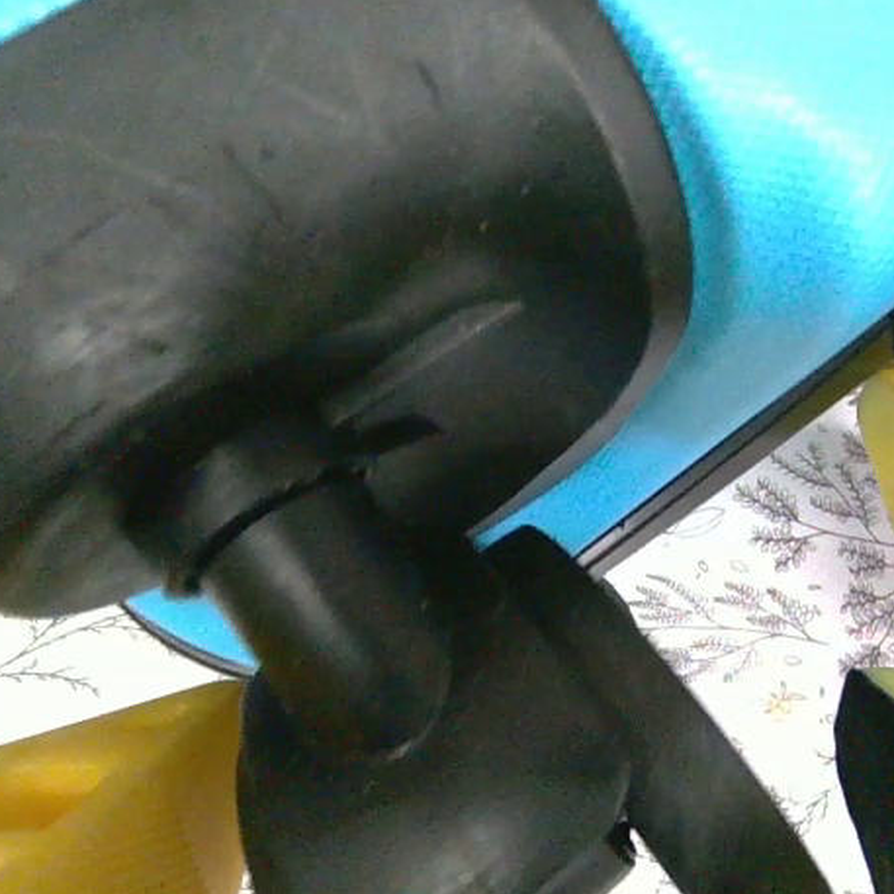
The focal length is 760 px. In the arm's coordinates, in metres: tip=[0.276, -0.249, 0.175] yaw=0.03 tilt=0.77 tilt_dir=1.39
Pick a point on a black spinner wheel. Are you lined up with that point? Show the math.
Black spinner wheel: pixel (476, 746)
Spot straight below the gripper: (557, 712)
Gap right in the image ≈ -0.013 m
Gap up in the image ≈ -0.001 m
Image right, in the arm's axes = (cos(yaw), sin(yaw)) = (cos(0.03), sin(0.03)) = (1.000, 0.030)
Image up, in the arm's axes = (-sin(yaw), cos(yaw)) = (-0.030, 1.000)
Move = gap right * image right + gap up * image up = -0.013 * (1.000, 0.030) + (-0.001) * (-0.030, 1.000) = (-0.013, -0.001) m
Target = tip + move = (0.276, -0.249) + (-0.013, -0.001) = (0.263, -0.250) m
Distance to move = sqrt((-0.013)^2 + (-0.001)^2) = 0.013 m
Lined up (within 0.02 m)? 0.013 < 0.02, so yes
